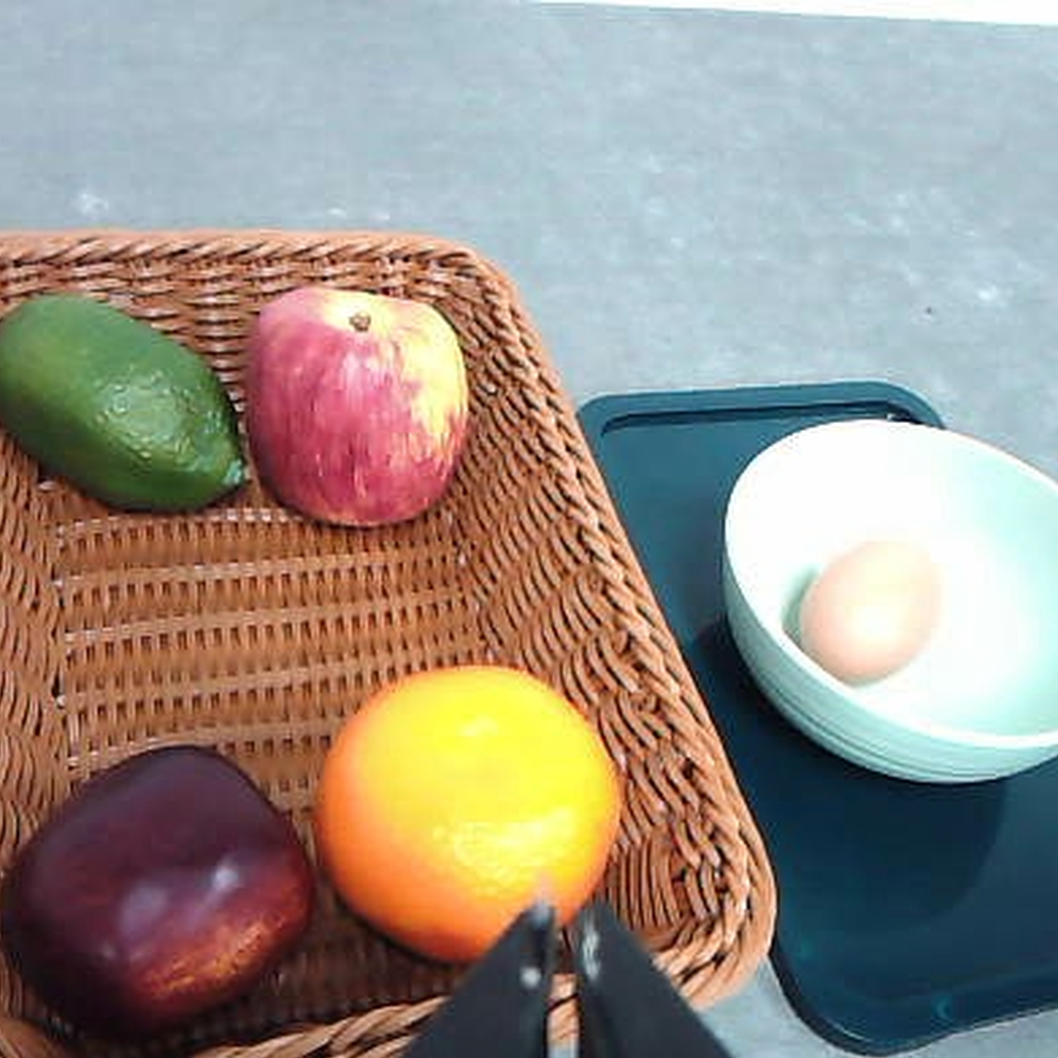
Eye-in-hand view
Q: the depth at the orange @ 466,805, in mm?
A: ~287 mm.
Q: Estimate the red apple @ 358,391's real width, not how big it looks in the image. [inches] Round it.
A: ~3 in.
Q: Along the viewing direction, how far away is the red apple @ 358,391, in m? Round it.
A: ~0.37 m.
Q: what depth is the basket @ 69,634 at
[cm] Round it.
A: ~37 cm.
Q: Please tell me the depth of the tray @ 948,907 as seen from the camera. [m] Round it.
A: ~0.38 m.
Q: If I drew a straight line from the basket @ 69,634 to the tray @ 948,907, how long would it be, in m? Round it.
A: ~0.28 m.
